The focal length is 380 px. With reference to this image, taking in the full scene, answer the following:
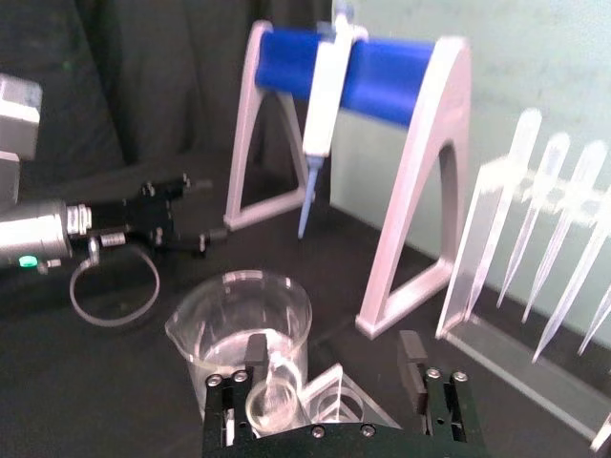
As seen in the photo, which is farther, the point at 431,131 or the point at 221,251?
the point at 221,251

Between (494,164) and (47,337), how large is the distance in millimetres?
466

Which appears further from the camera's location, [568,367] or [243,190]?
[243,190]

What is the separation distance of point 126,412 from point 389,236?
0.282 m

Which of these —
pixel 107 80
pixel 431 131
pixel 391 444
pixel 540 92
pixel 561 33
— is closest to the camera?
pixel 391 444

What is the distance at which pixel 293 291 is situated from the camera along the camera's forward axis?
28.1 centimetres

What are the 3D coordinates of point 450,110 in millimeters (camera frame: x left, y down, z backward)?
(-121, -100, -312)

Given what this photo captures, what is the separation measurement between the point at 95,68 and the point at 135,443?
0.633 meters

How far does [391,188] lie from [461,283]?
1.865 ft

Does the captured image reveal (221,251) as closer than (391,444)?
No

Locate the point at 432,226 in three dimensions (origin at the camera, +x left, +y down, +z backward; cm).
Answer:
(-29.3, -0.8, -85.7)

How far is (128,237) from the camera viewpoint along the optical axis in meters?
0.377

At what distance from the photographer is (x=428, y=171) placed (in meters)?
0.328

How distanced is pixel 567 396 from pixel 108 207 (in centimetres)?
46.8

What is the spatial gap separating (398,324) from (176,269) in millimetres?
287

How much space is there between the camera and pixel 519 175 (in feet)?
0.955

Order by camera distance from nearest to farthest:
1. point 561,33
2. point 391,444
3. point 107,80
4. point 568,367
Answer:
point 391,444 < point 568,367 < point 561,33 < point 107,80

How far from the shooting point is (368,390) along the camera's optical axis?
0.342 meters

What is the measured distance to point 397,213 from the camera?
1.125 feet

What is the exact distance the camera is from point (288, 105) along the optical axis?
21.49 inches

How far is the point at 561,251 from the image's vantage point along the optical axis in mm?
653

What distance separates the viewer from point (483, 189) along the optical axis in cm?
30.2

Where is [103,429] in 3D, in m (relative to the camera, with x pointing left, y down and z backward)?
(0.168, 0.167, -0.310)
